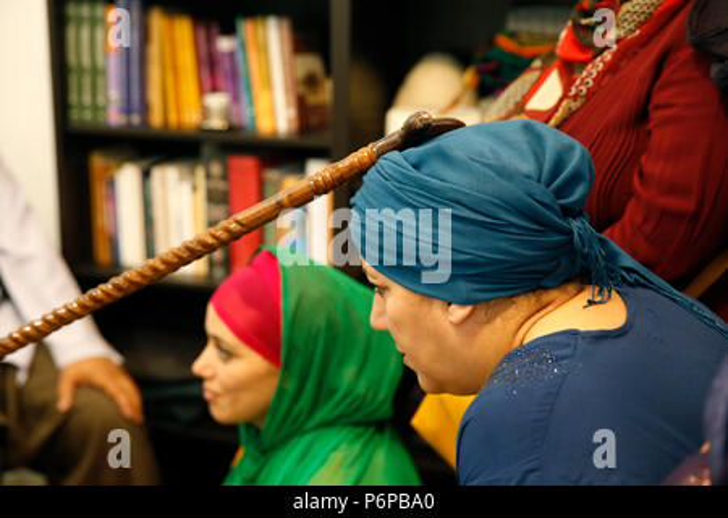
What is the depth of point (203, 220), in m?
2.277
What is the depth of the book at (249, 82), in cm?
214.7
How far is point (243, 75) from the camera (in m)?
2.170
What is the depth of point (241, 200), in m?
2.205
